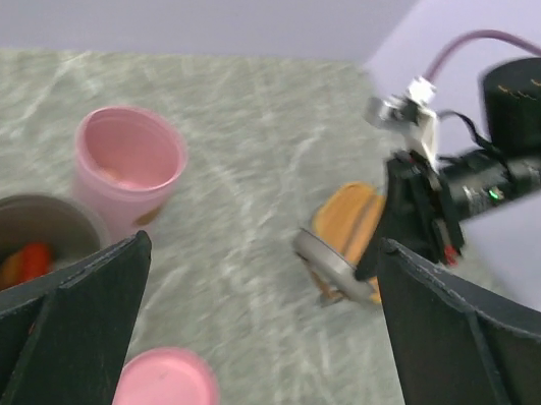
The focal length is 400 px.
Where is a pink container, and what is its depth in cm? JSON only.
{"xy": [130, 154], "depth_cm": 48.5}
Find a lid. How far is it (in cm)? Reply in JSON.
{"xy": [167, 391], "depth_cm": 44.2}
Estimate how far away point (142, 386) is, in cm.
43.3
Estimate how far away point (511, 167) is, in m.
0.340
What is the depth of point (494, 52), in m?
0.821
